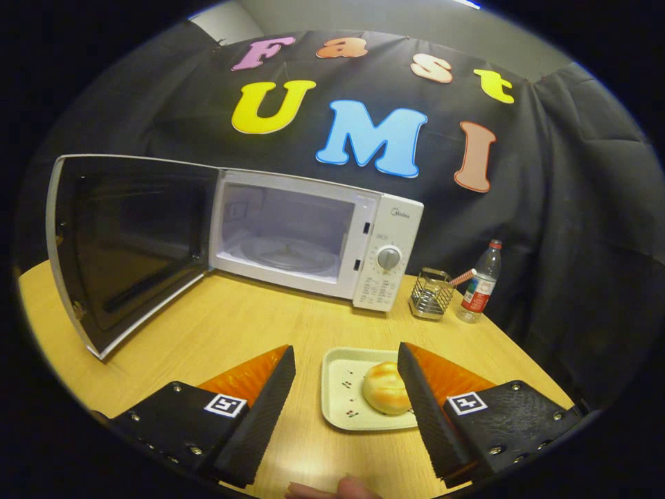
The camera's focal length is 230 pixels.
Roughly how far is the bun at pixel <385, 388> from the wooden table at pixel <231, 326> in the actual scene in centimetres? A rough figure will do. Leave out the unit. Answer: 23
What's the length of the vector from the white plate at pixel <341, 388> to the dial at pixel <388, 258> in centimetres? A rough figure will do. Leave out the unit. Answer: 25
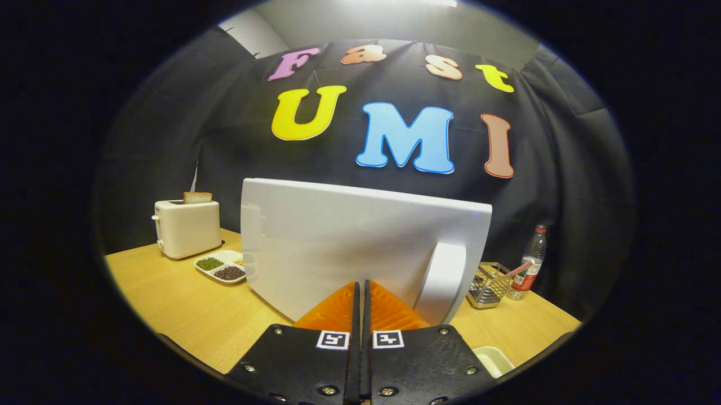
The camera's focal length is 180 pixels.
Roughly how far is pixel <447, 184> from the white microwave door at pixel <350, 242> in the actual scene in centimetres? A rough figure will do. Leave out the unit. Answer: 51
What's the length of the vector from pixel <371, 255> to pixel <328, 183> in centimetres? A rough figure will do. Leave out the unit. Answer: 50
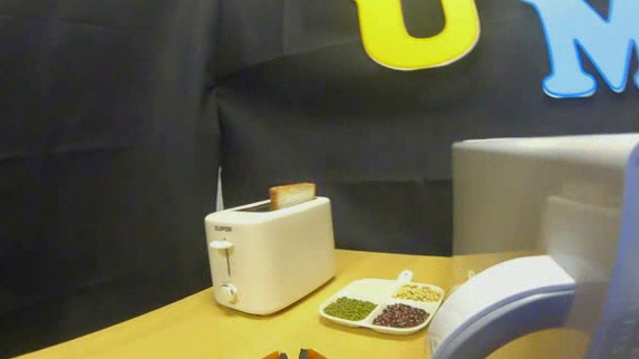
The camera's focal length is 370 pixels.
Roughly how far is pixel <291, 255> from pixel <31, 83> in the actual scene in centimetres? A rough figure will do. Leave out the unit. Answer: 70
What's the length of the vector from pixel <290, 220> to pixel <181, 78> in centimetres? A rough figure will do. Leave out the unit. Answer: 64
